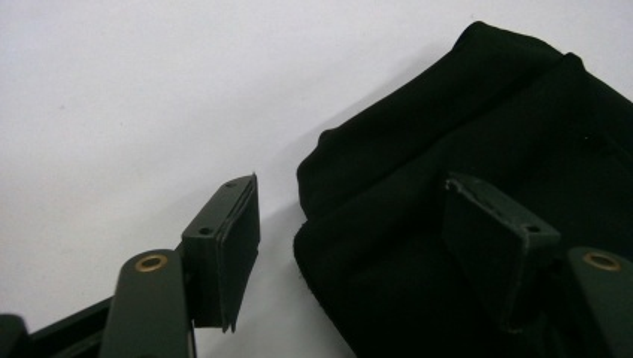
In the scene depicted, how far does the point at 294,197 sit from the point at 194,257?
0.055 metres

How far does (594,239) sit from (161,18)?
21.1 centimetres

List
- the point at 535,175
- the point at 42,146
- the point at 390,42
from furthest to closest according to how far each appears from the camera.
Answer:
the point at 390,42 → the point at 42,146 → the point at 535,175

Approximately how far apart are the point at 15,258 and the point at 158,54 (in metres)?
0.105

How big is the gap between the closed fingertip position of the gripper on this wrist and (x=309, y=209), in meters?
0.017

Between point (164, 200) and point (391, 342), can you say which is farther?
point (164, 200)

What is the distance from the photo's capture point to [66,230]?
0.119 metres

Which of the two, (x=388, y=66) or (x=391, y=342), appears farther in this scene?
(x=388, y=66)

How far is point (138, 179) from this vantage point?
0.129 m

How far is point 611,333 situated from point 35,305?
15.2 centimetres

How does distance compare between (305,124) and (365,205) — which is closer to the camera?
(365,205)

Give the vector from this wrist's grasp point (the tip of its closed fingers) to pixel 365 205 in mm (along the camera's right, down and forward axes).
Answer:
(4, 0, -19)

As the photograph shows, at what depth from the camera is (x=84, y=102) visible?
14.6 cm

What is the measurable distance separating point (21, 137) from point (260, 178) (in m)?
0.105

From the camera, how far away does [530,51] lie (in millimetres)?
113

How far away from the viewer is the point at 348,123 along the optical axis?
112 millimetres

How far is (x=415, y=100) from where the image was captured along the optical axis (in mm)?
111

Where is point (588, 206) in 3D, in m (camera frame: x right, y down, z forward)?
(0.086, 0.009, 0.101)

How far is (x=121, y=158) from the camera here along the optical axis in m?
0.133

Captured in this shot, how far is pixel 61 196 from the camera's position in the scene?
0.125 meters

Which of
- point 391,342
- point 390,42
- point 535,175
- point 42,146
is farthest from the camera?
point 390,42

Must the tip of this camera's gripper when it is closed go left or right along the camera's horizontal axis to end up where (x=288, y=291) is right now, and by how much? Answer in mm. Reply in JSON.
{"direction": "left", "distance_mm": 19}

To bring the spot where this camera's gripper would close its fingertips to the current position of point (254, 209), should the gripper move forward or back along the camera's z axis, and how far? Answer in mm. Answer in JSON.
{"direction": "back", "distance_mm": 22}

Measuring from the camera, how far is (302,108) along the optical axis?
5.77 inches

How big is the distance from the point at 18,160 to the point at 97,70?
0.053 m

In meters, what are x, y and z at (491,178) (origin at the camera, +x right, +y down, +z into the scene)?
(0.054, 0.000, 0.099)

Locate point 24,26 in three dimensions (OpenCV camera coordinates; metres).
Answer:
(-0.152, -0.080, 0.168)
